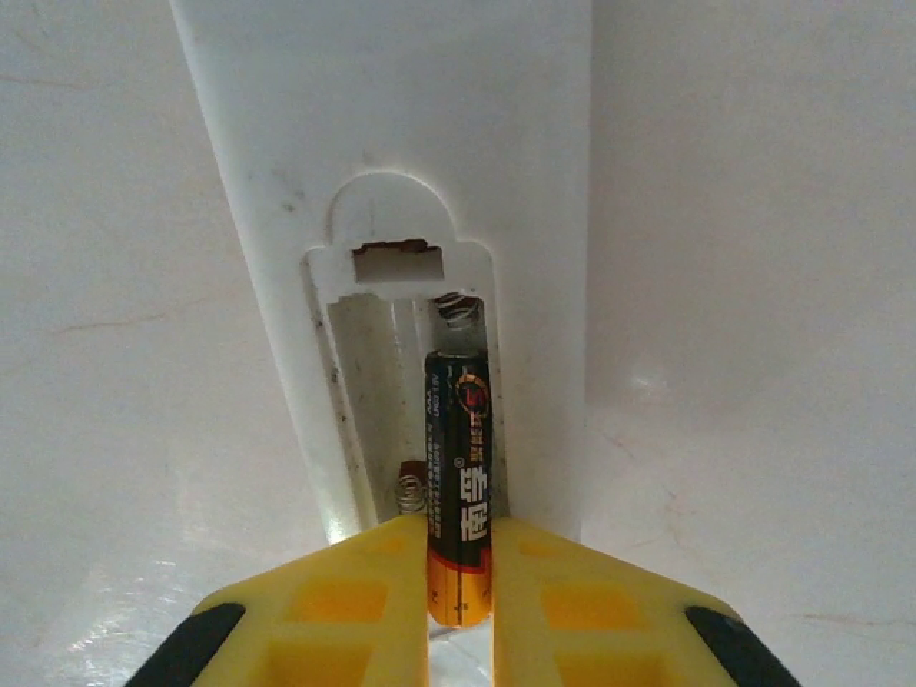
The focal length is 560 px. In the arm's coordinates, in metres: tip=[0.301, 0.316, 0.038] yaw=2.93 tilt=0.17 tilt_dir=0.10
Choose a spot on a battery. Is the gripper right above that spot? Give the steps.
Battery: pixel (460, 401)
Going straight down, the gripper lands at: (463, 544)
Offset right in the image ≈ 0.000 m
Offset up in the image ≈ 0.031 m
Image right, in the arm's axes = (cos(yaw), sin(yaw)) = (cos(2.93), sin(2.93)) = (-0.978, 0.210)
Image up, in the arm's axes = (-sin(yaw), cos(yaw)) = (-0.210, -0.978)
Move = offset right × image right + offset up × image up = 0.000 × (-0.978, 0.210) + 0.031 × (-0.210, -0.978) = (-0.007, -0.030) m
Goal = tip + move = (0.301, 0.316) + (-0.007, -0.030) = (0.294, 0.286) m
Length of the move = √((-0.007)² + (-0.030)²) = 0.031 m
Lined up (within 0.02 m)? 0.031 ≥ 0.02, so no
